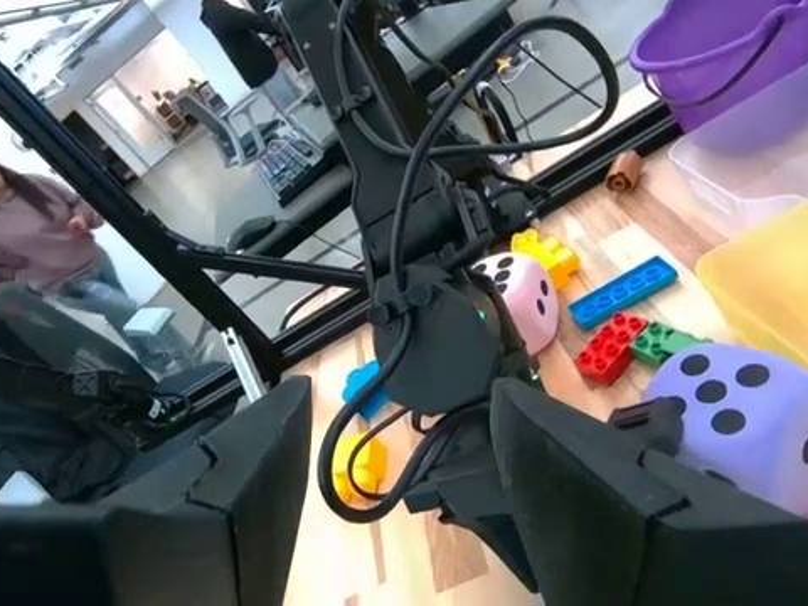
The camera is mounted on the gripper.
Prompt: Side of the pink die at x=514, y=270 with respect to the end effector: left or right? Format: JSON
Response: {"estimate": "right"}

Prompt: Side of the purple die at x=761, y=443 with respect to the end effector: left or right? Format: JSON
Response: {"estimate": "right"}

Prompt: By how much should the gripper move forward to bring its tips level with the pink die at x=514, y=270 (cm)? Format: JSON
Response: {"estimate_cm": 41.3}

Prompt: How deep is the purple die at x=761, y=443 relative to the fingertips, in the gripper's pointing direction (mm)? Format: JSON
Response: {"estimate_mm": 153}

